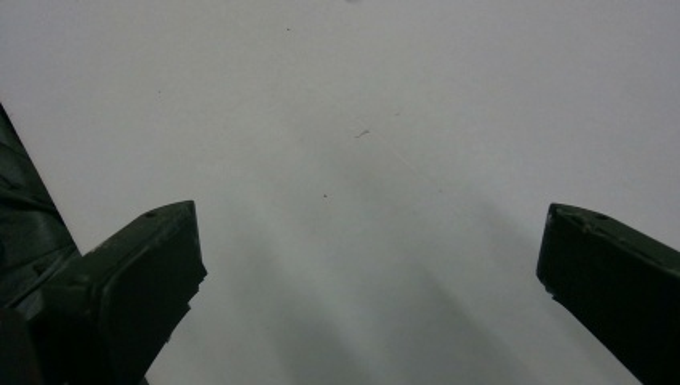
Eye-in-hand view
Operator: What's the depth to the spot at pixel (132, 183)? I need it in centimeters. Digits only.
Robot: 15.0
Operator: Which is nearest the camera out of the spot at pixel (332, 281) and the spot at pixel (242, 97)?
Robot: spot at pixel (332, 281)
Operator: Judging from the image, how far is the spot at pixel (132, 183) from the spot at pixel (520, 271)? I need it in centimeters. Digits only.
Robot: 16.2
